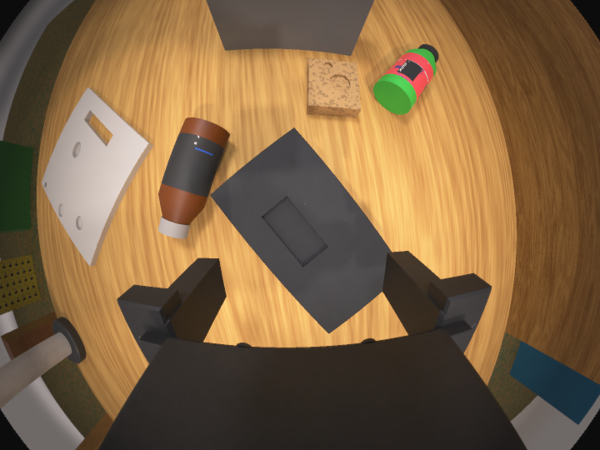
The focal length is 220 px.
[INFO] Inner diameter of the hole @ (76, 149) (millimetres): 24 mm
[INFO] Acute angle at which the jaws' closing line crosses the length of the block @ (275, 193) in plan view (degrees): 53°
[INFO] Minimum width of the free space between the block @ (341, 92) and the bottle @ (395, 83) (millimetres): 17 mm
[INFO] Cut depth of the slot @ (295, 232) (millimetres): 4 mm
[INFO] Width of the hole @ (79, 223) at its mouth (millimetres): 19 mm
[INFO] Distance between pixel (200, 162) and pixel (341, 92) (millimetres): 148 mm
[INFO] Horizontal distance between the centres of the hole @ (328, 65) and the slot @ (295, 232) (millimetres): 174 mm
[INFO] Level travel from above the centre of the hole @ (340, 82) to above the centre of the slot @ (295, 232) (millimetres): 156 mm
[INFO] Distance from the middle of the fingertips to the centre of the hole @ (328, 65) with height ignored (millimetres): 192 mm
